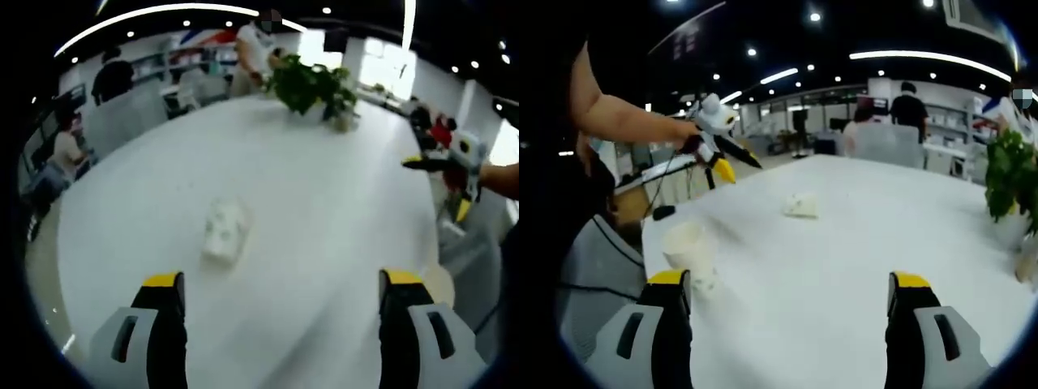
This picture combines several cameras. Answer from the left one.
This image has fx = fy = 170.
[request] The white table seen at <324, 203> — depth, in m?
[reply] 0.360 m.
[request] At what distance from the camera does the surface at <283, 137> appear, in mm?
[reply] 576 mm.
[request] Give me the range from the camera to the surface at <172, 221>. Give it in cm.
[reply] 29.7 cm.
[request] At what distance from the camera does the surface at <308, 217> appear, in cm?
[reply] 32.9 cm.
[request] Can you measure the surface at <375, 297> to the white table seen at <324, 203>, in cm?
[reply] 21.9 cm.
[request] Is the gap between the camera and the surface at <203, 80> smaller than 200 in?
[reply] Yes.
